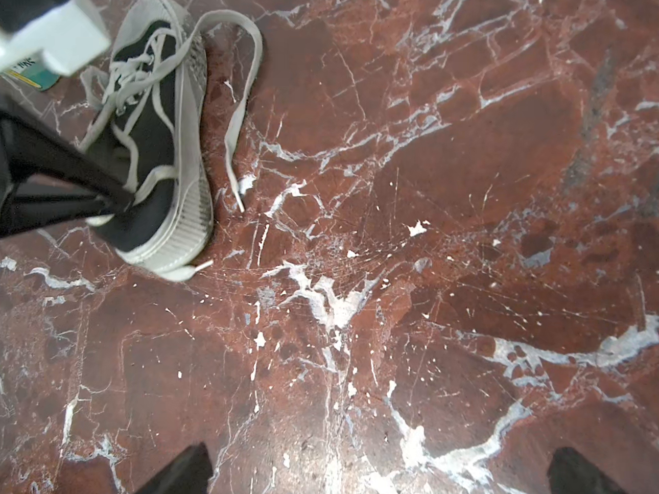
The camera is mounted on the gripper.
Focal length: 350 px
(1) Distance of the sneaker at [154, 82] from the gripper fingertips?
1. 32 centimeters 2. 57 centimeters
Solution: 1
